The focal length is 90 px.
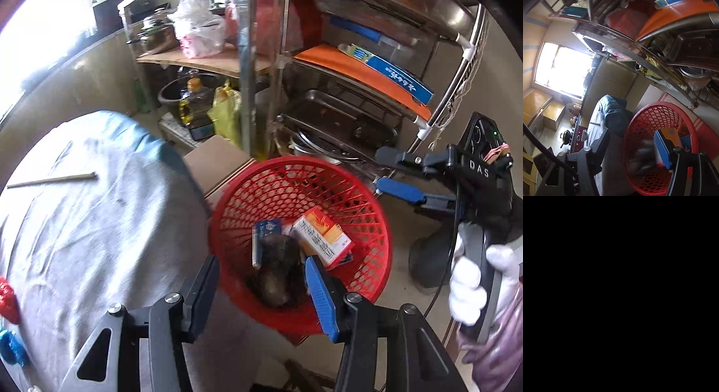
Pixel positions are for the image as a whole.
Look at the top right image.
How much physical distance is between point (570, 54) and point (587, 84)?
1048mm

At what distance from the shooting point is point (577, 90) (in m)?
2.291

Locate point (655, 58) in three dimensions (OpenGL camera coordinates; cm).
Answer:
(14.0, 17.1, -34.5)

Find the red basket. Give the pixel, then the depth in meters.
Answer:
(661, 114), 0.250 meters

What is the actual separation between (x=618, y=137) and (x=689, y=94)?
0.559m

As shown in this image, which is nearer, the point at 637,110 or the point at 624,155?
the point at 624,155

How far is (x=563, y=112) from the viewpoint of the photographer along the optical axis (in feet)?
6.895

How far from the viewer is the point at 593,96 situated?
173.4 centimetres

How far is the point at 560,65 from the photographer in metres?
1.897

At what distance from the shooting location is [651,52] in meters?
0.328

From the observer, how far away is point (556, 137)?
1528 mm

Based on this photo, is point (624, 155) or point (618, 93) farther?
point (618, 93)

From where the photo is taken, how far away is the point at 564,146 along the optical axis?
1.455 metres

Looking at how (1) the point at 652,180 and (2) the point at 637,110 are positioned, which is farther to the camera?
(2) the point at 637,110

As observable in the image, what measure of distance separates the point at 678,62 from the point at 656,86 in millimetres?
908

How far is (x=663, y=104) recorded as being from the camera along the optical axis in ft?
0.651

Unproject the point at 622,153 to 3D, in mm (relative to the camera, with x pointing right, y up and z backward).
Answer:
(2, -182, -268)

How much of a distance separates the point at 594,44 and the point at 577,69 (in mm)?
1614
